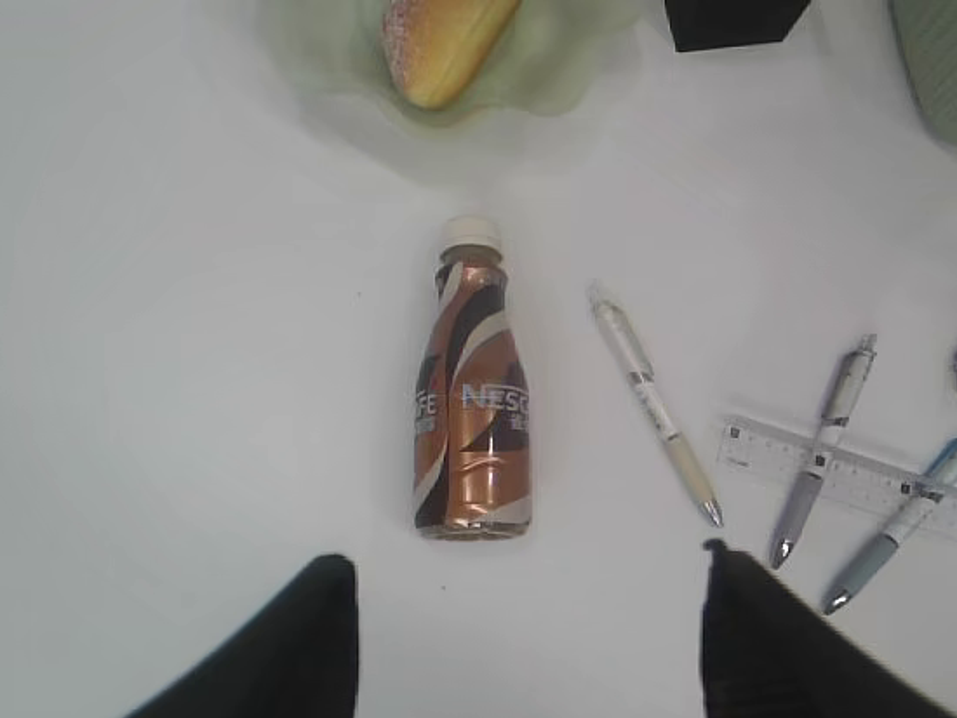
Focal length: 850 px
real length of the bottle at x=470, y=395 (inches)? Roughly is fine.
6 in, roughly.
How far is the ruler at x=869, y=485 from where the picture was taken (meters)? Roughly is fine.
0.48 m.
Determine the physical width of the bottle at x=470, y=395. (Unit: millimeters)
Something like 52 mm.
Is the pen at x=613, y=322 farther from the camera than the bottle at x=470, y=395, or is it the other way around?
The pen, by depth.
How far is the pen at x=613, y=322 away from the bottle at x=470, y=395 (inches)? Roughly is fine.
Roughly 4 in in a straight line.
